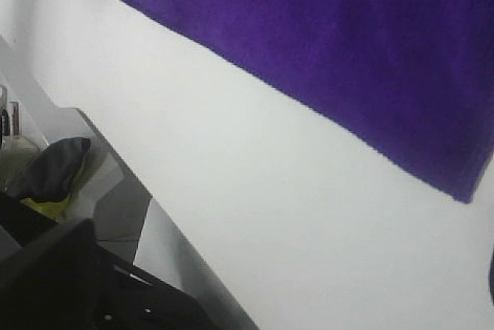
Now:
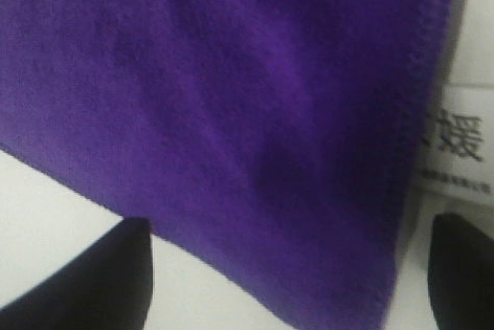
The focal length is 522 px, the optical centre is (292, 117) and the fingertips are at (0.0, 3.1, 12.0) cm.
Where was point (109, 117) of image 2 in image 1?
[308, 25]
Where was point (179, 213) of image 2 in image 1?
[342, 95]
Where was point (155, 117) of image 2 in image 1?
[344, 24]
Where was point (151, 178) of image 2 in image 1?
[328, 70]
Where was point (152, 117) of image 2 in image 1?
[341, 24]
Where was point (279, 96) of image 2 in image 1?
[444, 6]
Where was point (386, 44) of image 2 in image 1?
out of view
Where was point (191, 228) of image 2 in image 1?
[348, 106]
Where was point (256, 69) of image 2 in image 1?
out of view
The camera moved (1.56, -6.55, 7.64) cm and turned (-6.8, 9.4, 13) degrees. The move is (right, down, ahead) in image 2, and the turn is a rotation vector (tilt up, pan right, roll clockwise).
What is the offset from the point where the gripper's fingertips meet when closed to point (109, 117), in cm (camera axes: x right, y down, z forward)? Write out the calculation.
In image 1: (308, 25)
Lens distortion: small
With the camera's turn undone = (308, 25) rotated by (6.8, -9.4, -13) degrees = (192, -33)
Parallax in y = -33 - 117 = -150 px
Pixels from centre = -33 - 117 = -150 px
Depth = (focal length × move down - pixels from centre × move ahead) / parallax = (522 × (-6.55) - (-150) × 7.64) / (-150) = (-3419.1 - (-1146)) / (-150) = -2273.1 / (-150) = 15.2 cm
Right of the camera = (x - centre x) × depth / focal length = (109 - 292) × 15.2 / 522 = -5.3 cm
Down from the camera = (y - centre y) × depth / focal length = (117 - 117) × 15.2 / 522 = 0.0 cm
Offset = (right, down, depth) - fingertips = (-5.3, 0.0, 15.2) - (0.0, 3.1, 12.0) = (-5.3, -3.1, 3.2) cm
Between the fingers? no
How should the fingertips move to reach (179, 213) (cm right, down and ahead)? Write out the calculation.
In image 1: (342, 95)
Lens distortion: small
With the camera's turn undone = (342, 95) rotated by (6.8, -9.4, -13) degrees = (243, 32)
Parallax in y = 32 - 213 = -181 px
Pixels from centre = 32 - 117 = -85 px
Depth = (focal length × move down - pixels from centre × move ahead) / parallax = (522 × (-6.55) - (-85) × 7.64) / (-181) = (-3419.1 - (-649.4)) / (-181) = -2769.7 / (-181) = 15.3 cm
Right of the camera = (x - centre x) × depth / focal length = (179 - 292) × 15.3 / 522 = -3.3 cm
Down from the camera = (y - centre y) × depth / focal length = (213 - 117) × 15.3 / 522 = 2.8 cm
Offset = (right, down, depth) - fingertips = (-3.3, 2.8, 15.3) - (0.0, 3.1, 12.0) = (-3.3, -0.3, 3.3) cm
Between the fingers? no
